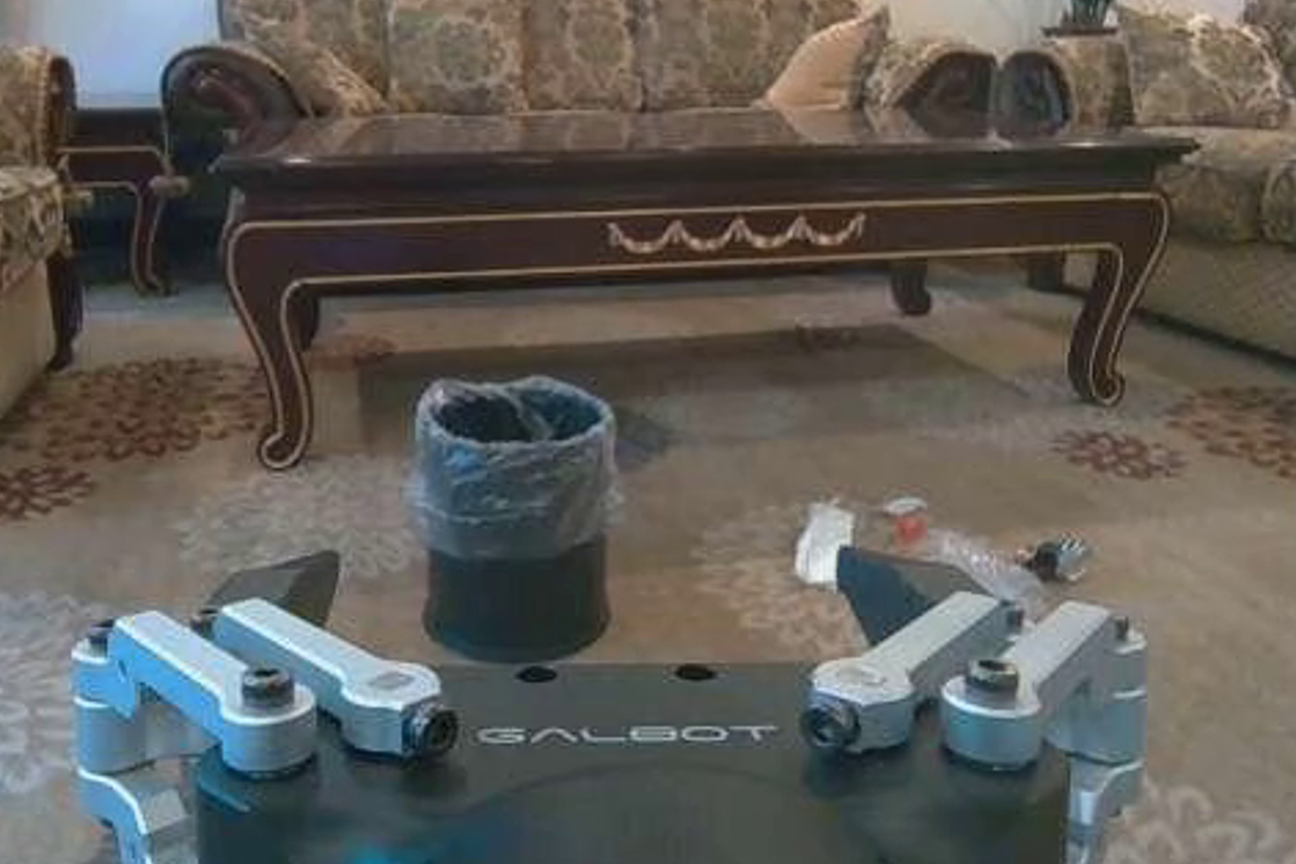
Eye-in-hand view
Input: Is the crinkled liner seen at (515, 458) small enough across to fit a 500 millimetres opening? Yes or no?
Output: Yes
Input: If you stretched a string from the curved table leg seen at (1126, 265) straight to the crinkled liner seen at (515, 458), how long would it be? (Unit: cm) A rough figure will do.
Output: Roughly 141 centimetres
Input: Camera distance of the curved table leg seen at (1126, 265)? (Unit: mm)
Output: Roughly 2004 millimetres
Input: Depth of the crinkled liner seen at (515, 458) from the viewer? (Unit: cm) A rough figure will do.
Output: Roughly 117 centimetres
